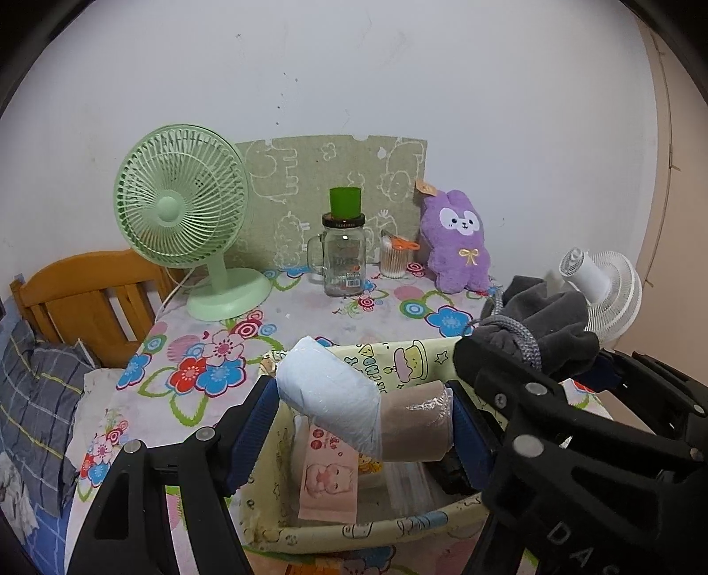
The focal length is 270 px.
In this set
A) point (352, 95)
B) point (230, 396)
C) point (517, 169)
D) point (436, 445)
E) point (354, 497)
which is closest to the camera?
point (436, 445)

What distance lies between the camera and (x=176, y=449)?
0.063 meters

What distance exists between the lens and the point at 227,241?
357 millimetres

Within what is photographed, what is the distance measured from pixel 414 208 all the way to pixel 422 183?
6.1 centimetres

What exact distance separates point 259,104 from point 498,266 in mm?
691

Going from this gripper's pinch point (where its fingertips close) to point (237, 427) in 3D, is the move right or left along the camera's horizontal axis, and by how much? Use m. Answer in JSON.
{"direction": "left", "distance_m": 0.037}

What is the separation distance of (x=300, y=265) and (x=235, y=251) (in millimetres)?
154

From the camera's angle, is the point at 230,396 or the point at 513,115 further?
the point at 513,115

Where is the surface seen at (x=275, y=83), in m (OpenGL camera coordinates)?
(-0.157, 0.432, -0.370)

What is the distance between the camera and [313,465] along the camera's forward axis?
0.172m

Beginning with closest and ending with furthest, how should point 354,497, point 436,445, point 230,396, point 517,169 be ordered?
1. point 436,445
2. point 354,497
3. point 230,396
4. point 517,169

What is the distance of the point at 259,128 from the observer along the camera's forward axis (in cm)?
42.0

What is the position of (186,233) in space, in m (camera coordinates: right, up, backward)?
(-0.228, 0.101, -0.303)

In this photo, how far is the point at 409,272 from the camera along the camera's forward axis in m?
0.572

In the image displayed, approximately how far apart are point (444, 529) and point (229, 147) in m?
0.425

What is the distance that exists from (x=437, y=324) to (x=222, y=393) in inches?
12.97

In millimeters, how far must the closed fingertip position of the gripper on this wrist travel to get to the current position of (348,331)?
277

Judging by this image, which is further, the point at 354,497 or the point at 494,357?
the point at 354,497

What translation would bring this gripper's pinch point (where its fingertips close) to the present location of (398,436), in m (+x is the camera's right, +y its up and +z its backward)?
(0.015, -0.011, 0.041)

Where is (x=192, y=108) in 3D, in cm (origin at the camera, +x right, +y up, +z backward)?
(-33.0, 40.3, -35.9)

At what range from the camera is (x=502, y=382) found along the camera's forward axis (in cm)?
7.8

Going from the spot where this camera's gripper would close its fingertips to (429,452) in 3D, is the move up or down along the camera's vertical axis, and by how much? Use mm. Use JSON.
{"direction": "down", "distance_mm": 18}

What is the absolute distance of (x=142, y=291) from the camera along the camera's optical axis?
53.9cm

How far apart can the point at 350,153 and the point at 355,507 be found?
551mm

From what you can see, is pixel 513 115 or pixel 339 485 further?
pixel 513 115

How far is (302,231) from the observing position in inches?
21.82

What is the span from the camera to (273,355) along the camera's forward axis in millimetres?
221
